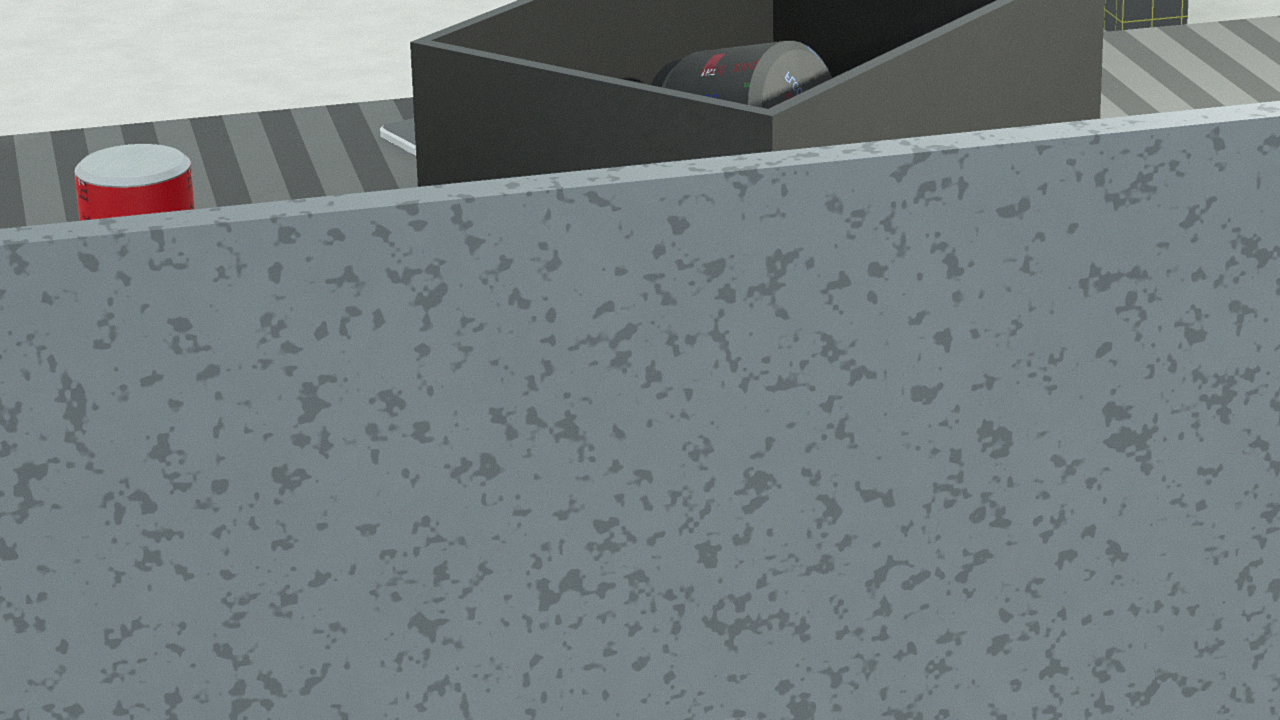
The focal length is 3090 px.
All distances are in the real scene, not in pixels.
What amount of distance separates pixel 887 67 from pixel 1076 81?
9.38 inches

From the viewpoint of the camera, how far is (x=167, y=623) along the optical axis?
4.425 ft

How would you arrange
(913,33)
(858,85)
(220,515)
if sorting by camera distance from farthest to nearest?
(913,33), (858,85), (220,515)

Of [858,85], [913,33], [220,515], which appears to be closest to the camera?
[220,515]

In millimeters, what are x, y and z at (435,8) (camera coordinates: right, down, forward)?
(-319, -548, 4810)

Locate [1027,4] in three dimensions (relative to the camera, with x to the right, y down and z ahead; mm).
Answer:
(239, -219, 1900)

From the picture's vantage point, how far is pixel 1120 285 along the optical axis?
4.573 ft

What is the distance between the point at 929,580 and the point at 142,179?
72.5cm

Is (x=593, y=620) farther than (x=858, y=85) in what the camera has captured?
No

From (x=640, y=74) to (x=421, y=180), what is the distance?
217mm

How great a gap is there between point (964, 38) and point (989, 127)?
7.3cm

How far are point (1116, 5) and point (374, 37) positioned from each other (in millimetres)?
1112

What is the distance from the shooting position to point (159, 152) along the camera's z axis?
2.00 metres

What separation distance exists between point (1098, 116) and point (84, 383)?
0.91 m

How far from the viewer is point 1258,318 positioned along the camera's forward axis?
1417mm

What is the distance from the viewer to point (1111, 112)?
7.782ft

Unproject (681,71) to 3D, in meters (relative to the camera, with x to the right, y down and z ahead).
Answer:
(0.026, -0.182, 1.948)

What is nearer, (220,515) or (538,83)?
(220,515)

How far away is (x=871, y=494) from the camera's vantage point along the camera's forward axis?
1.41 m

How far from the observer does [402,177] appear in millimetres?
2273

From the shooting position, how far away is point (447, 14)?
4.78 m

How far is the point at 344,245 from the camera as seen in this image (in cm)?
130.1

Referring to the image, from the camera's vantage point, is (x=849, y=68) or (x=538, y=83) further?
(x=849, y=68)
